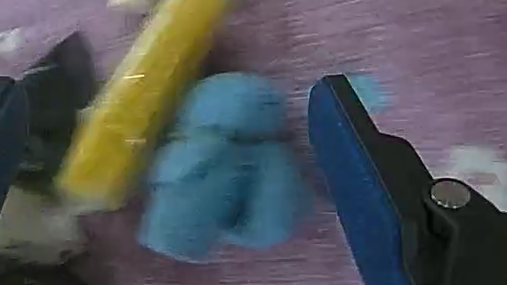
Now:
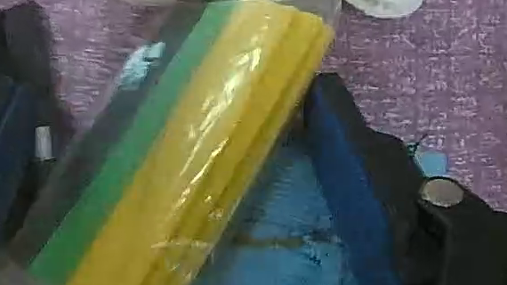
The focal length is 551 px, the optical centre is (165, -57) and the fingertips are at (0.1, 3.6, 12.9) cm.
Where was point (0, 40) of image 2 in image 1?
[55, 60]
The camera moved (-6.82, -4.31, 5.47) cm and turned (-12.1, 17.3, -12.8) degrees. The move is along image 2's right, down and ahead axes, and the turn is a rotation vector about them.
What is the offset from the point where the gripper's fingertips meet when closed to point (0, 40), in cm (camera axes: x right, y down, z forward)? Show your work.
In image 1: (55, 60)
Lens distortion: small
Corrected for the turn = (55, 60) rotated by (12.1, -17.3, 12.8) degrees = (-144, -101)
Parallax in x = -144 - 0 = -144 px
Pixels from centre = -144 - 165 = -309 px
Depth = (focal length * move right - pixels from centre * move ahead) / parallax = (551 * (-6.82) - (-309) * 5.47) / (-144) = (-3757.82 - (-1690.23)) / (-144) = -2067.59 / (-144) = 14.4 cm
Right of the camera ~ -4.5 cm
Down from the camera ~ 2.7 cm
From the fingertips = (right, down, depth) - fingertips = (-4.5, 2.7, 14.4) - (0.1, 3.6, 12.9) = (-4.6, -0.9, 1.5) cm
Between the fingers? no
